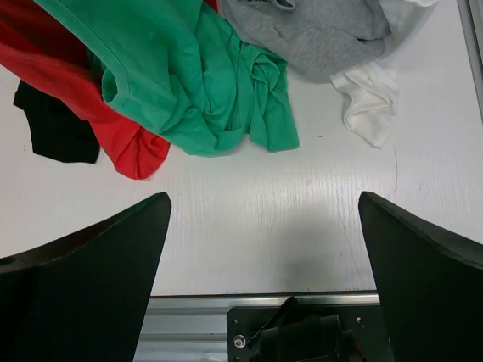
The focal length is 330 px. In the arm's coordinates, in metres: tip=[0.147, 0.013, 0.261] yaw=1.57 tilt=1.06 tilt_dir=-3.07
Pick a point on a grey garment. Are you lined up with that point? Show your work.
Grey garment: pixel (328, 29)
Going straight down, the gripper lands at: (293, 213)
Gap right in the picture ≈ 0.045 m
Gap up in the picture ≈ 0.205 m
Picture right, in the arm's axes = (cos(yaw), sin(yaw)) = (cos(1.57), sin(1.57)) = (0.001, 1.000)
Picture up, in the arm's axes = (-sin(yaw), cos(yaw)) = (-1.000, 0.001)
Move = gap right × picture right + gap up × picture up = 0.045 × (0.001, 1.000) + 0.205 × (-1.000, 0.001) = (-0.205, 0.045) m
Goal = tip + move = (0.147, 0.013) + (-0.205, 0.045) = (-0.058, 0.058) m
Distance to move = √((-0.205)² + 0.045²) = 0.210 m
Lined up (within 0.02 m)? 0.210 ≥ 0.02, so no
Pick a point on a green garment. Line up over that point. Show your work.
Green garment: pixel (203, 88)
Going straight down, the gripper lands at: (293, 213)
Gap right in the picture ≈ -0.104 m
Gap up in the picture ≈ 0.148 m
Picture right, in the arm's axes = (cos(yaw), sin(yaw)) = (cos(1.57), sin(1.57)) = (0.001, 1.000)
Picture up, in the arm's axes = (-sin(yaw), cos(yaw)) = (-1.000, 0.001)
Move = gap right × picture right + gap up × picture up = -0.104 × (0.001, 1.000) + 0.148 × (-1.000, 0.001) = (-0.148, -0.104) m
Goal = tip + move = (0.147, 0.013) + (-0.148, -0.104) = (-0.001, -0.091) m
Distance to move = √((-0.148)² + (-0.104)²) = 0.181 m
Lined up before the move (within 0.02 m)? 0.181 ≥ 0.02, so no
